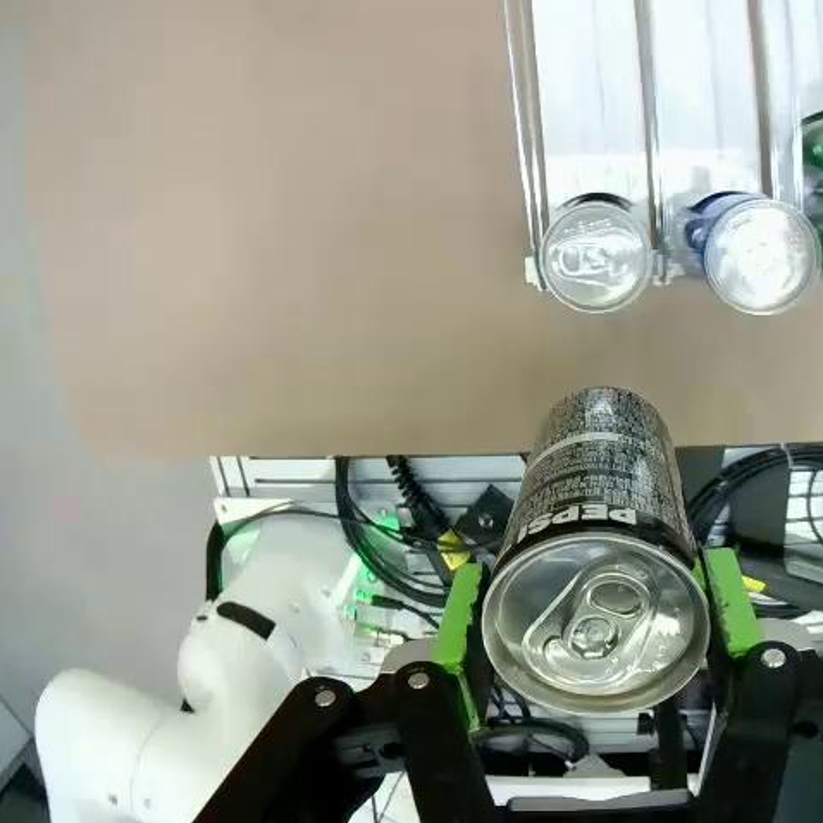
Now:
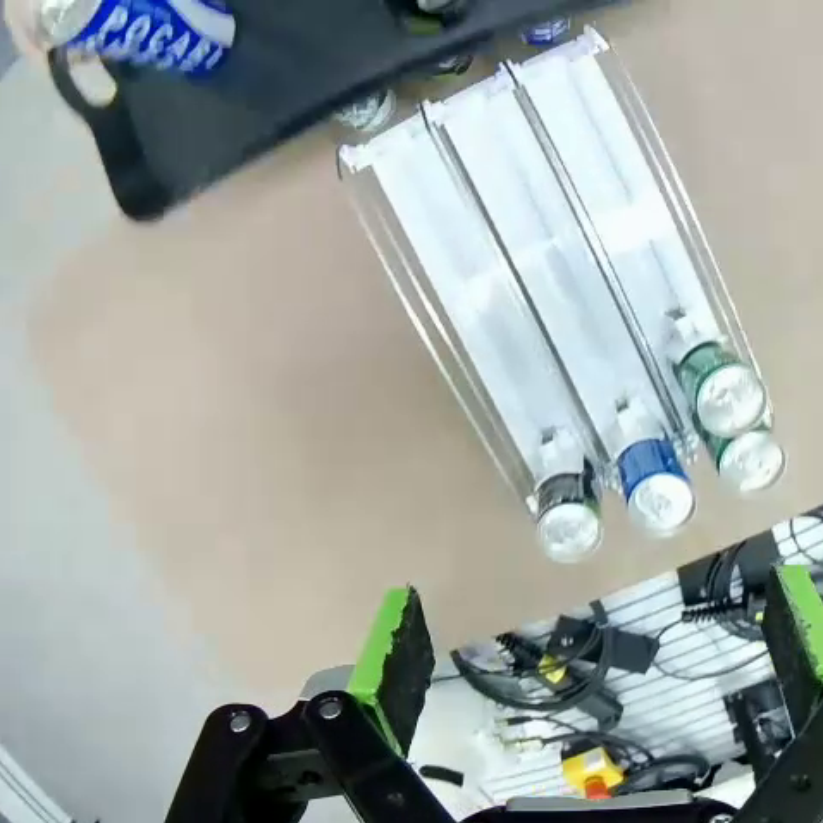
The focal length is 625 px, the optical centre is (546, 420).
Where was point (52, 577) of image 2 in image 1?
out of view
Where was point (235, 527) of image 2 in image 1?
[138, 187]
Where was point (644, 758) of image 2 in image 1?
[519, 712]
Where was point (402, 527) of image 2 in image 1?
[340, 242]
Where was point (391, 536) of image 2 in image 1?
[322, 251]
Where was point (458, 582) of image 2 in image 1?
[383, 351]
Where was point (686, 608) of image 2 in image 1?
hidden
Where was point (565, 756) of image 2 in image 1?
hidden
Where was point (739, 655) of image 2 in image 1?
hidden
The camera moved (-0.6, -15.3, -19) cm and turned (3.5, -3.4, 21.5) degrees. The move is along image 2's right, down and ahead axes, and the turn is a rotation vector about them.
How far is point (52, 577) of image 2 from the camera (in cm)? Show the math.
In image 1: out of view, so can't triangulate
Depth by eye ≈ 103.5 cm
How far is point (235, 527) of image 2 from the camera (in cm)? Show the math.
In image 1: (138, 187)
Lens distortion: too large to triangulate
Depth by eye ≈ 62.5 cm
